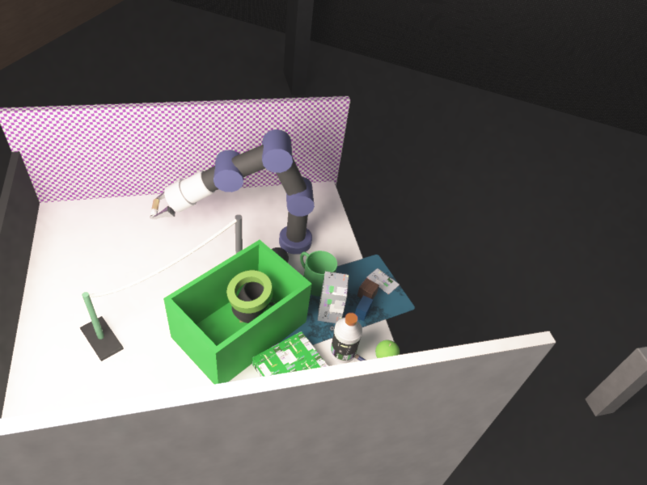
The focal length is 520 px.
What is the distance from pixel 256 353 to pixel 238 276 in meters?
0.203

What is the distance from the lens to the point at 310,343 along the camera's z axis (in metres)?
1.345

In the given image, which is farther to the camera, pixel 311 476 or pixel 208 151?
pixel 208 151

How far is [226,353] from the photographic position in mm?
1194

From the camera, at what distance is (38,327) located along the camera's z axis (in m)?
1.339

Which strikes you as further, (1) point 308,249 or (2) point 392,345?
(1) point 308,249

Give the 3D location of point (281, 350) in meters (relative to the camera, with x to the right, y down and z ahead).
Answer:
(-0.108, 0.274, 1.323)

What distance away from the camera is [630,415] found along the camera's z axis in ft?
7.255

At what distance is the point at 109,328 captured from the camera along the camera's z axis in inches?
52.88

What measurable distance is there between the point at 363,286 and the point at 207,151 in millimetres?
652

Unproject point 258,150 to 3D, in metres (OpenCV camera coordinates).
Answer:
(-0.169, -0.239, 1.356)

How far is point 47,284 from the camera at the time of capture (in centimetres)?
143.2

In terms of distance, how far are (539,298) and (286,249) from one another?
158.3cm

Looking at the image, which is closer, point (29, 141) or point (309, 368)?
point (309, 368)

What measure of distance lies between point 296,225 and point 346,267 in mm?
203

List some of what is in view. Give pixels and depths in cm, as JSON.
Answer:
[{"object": "card", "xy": [383, 280], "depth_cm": 156.9}, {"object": "block", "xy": [363, 308], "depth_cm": 143.8}, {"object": "bottle", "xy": [346, 339], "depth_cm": 128.5}, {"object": "mug", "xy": [319, 266], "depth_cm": 154.0}]

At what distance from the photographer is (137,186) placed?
167.9cm

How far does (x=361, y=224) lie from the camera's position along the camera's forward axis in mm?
2829
